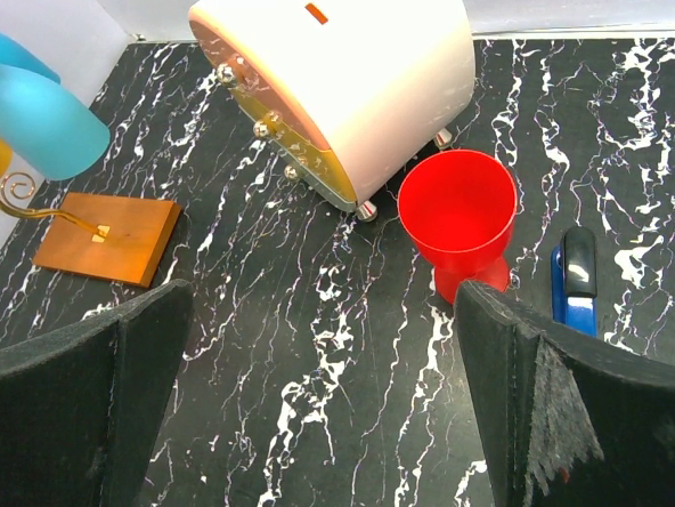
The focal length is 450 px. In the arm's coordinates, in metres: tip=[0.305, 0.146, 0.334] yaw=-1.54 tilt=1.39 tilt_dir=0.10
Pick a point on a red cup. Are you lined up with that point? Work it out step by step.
Red cup: pixel (456, 199)
Where the gripper would land, going straight down: (445, 411)
Offset right in the image ≈ 0.042 m
Offset up in the image ≈ 0.148 m
Image right, in the arm's axes = (cos(yaw), sin(yaw)) = (cos(-1.54), sin(-1.54)) = (0.031, -1.000)
Image up, in the arm's axes = (-sin(yaw), cos(yaw)) = (1.000, 0.031)
Move = offset right · image right + offset up · image up = 0.042 · (0.031, -1.000) + 0.148 · (1.000, 0.031) = (0.149, -0.037) m
Goal = tip + move = (0.305, 0.146) + (0.149, -0.037) = (0.454, 0.109) m
Length of the move = √(0.149² + (-0.037)²) = 0.154 m
Lined up (within 0.02 m)? 0.154 ≥ 0.02, so no
